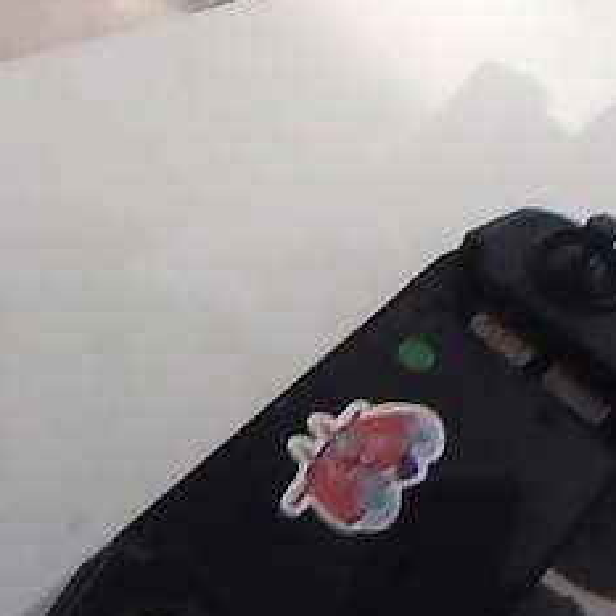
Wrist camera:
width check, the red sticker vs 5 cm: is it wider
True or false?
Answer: False
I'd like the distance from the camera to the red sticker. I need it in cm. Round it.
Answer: 31
